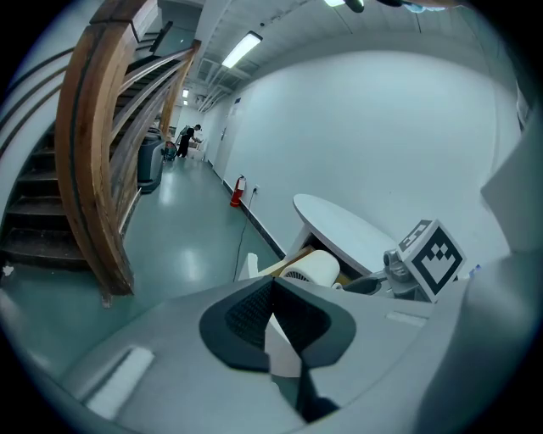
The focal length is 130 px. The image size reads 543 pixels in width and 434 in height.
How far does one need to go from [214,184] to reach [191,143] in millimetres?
3355

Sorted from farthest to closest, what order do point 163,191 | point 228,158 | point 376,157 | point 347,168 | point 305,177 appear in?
1. point 228,158
2. point 163,191
3. point 305,177
4. point 347,168
5. point 376,157

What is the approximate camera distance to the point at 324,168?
0.93 metres

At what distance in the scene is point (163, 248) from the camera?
2.850ft

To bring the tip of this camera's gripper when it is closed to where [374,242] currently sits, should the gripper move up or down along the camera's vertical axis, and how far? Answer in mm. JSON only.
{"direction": "down", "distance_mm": 47}

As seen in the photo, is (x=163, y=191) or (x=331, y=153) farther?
(x=163, y=191)

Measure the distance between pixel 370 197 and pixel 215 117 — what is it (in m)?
5.62

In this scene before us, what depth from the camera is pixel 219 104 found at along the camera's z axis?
394.6 cm

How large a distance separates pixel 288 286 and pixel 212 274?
1009 millimetres

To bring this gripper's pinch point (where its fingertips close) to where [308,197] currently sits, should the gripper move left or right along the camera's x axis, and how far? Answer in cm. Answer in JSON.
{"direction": "right", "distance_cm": 15.6}

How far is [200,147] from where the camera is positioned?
14.574 feet

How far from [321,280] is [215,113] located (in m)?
6.13

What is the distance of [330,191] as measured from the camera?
897 mm

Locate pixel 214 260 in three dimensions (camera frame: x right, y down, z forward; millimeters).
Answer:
(-478, 385, 1004)

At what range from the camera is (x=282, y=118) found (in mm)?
1300

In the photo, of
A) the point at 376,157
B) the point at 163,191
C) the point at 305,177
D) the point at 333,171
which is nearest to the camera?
the point at 376,157

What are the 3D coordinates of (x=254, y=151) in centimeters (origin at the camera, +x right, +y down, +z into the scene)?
(-24.1, -94.2, 175.1)

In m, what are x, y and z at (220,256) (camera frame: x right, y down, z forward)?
(-0.448, 0.365, 1.067)

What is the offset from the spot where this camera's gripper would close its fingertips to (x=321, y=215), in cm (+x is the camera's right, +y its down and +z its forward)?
(15.7, -5.3, 29.3)

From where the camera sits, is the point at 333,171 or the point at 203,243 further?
the point at 203,243

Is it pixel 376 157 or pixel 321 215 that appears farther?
pixel 376 157

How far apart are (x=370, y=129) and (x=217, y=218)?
68.36 inches

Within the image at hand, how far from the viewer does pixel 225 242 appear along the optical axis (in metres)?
1.25

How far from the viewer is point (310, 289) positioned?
7.9cm

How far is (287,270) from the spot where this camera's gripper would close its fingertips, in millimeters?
75

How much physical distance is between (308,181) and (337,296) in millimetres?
1079

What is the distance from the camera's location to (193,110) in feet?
11.92
